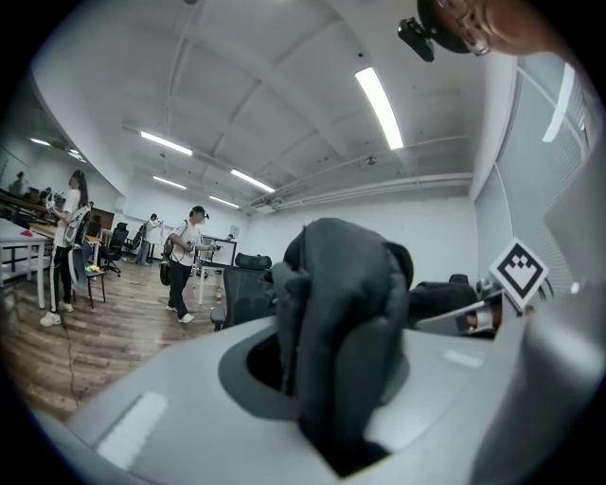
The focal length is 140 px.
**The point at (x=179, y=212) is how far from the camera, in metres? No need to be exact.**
4.5 m

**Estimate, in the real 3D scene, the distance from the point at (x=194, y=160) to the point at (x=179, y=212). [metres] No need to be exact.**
2.4 m

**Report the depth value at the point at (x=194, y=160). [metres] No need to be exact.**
3.4 m

